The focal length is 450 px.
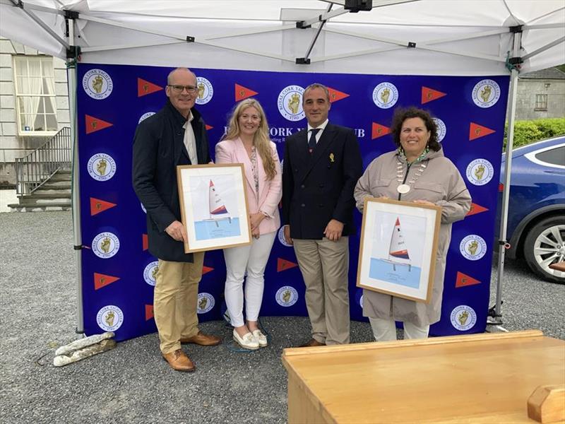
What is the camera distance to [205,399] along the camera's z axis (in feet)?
9.75

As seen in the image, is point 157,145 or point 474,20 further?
point 474,20

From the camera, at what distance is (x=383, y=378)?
1351 mm

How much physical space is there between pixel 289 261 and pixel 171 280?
141 cm

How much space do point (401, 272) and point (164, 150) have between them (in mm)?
1779

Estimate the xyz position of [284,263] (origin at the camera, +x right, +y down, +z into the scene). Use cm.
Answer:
(2, 51, 438)

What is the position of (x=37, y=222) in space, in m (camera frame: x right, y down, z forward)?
(-5.10, 0.23, 9.32)

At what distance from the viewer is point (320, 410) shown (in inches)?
47.4

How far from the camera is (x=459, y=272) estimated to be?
4.10 m

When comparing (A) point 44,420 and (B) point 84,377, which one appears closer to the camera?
(A) point 44,420

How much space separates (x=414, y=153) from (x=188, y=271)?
1.92 meters

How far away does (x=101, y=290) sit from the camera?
12.4ft

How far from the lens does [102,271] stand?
3.75 meters

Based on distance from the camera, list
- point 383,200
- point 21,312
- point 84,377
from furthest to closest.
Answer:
point 21,312 → point 84,377 → point 383,200

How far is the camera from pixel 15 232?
328 inches

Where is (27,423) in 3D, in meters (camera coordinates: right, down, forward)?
(-1.53, 1.27, 2.68)

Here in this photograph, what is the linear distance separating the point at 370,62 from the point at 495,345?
286cm

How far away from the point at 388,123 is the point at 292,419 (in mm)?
3108

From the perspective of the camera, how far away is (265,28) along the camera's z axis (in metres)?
3.61

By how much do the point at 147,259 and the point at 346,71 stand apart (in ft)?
7.83

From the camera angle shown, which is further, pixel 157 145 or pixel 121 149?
pixel 121 149

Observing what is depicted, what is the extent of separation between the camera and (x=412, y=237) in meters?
2.64

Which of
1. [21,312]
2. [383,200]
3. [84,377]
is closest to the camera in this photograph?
[383,200]
